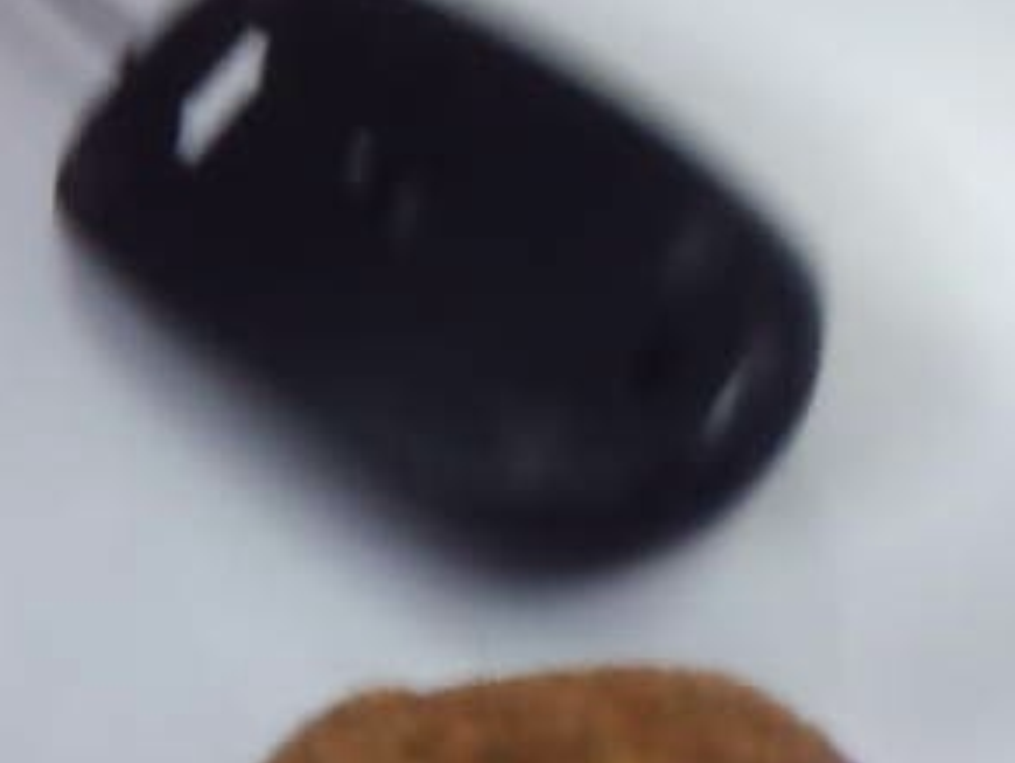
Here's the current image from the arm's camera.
the mouse at x=404, y=218 camera distance: 18 cm.
the mouse at x=404, y=218 measured width: 5 cm.
